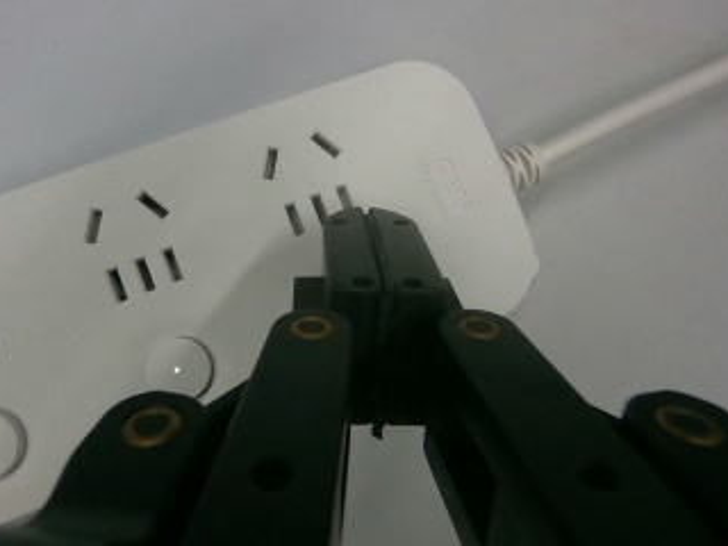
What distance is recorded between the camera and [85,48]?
5.55 inches

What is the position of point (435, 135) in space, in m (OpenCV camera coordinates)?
(0.017, -0.034, 0.122)

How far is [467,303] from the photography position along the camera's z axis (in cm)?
11.9

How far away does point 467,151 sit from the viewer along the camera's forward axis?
12.3 centimetres

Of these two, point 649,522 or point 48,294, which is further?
point 48,294

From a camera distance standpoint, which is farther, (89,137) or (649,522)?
(89,137)

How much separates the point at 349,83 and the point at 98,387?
0.091 m

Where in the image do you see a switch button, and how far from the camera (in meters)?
[178,367], 0.107 meters

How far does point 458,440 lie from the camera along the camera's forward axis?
73 mm

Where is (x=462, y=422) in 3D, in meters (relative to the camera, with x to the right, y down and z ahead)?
(0.014, 0.021, 0.070)

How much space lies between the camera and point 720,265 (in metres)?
0.166

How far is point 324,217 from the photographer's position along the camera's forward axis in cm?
11.6

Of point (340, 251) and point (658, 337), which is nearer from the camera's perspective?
point (340, 251)

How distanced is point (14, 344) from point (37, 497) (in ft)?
0.108

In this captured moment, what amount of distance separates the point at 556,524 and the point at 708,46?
0.619ft

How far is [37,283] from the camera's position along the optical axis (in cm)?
10.4

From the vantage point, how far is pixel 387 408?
86mm

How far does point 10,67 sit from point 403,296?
139 mm
